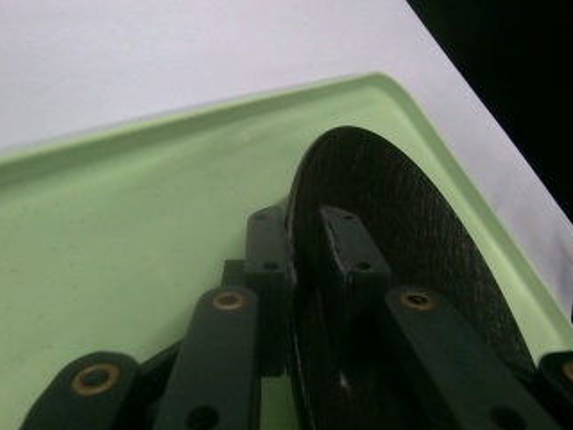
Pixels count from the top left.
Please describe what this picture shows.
A dark gripper holds the edge of a dark, curved object resting on a light green tray, which lies on a pale surface.
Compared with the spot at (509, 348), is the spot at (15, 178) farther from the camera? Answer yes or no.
No.
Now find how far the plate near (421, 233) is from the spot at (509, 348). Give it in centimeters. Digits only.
6.3
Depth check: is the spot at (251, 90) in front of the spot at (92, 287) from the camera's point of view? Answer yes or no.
No.
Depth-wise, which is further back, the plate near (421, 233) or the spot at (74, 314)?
plate near (421, 233)
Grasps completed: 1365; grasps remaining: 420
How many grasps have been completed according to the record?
1365 grasps
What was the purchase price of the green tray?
The photo cannot show that.
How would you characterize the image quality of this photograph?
The image is somewhat soft and grainy, with dim lighting.
